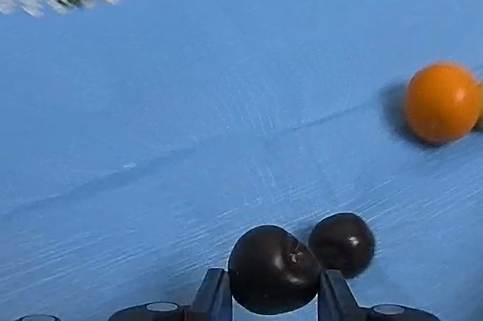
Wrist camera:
Of the dark plum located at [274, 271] and the orange fruit located at [443, 103], the smaller one in real life is the dark plum.
If the robot picked up the dark plum, it would carry it to the orange fruit located at [443, 103] by moving it to the right in the frame.
toward the dark plum, the camera-relative depth direction for the orange fruit located at [443, 103]: closer
